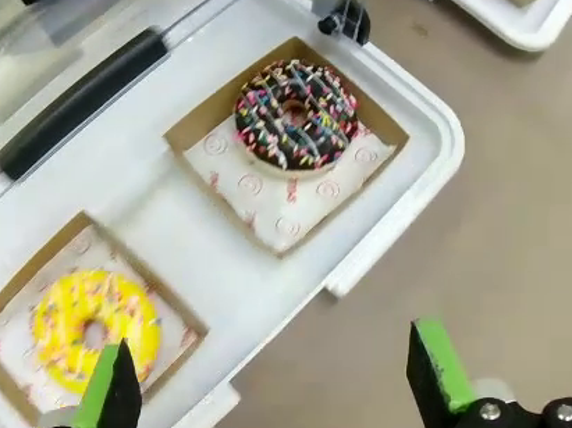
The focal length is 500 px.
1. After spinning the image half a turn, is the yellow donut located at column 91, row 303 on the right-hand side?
yes
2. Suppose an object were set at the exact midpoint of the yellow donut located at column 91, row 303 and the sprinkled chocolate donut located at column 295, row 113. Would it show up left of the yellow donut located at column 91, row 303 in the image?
no
